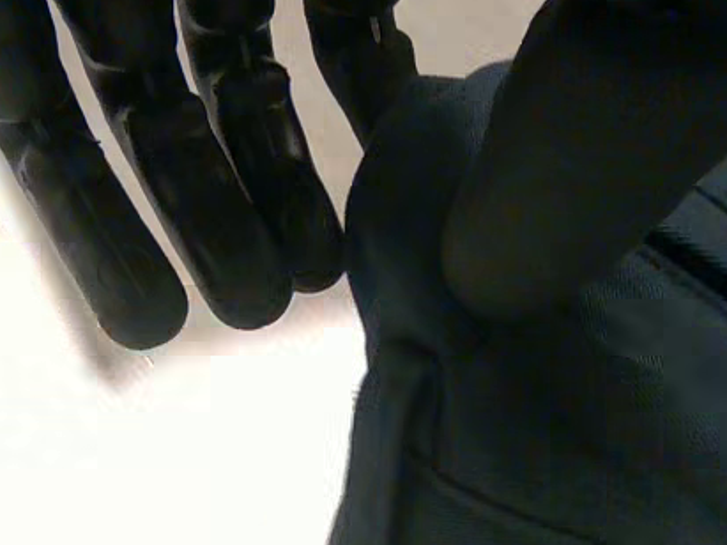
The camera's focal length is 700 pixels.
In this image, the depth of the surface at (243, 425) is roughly 53.9 cm.
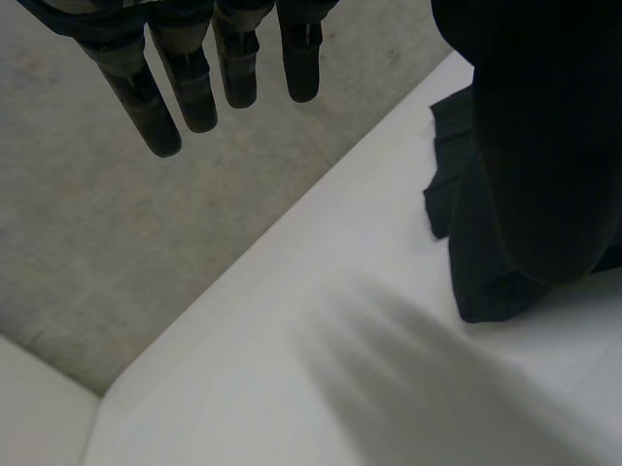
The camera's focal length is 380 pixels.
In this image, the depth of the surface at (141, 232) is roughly 61.4 cm.
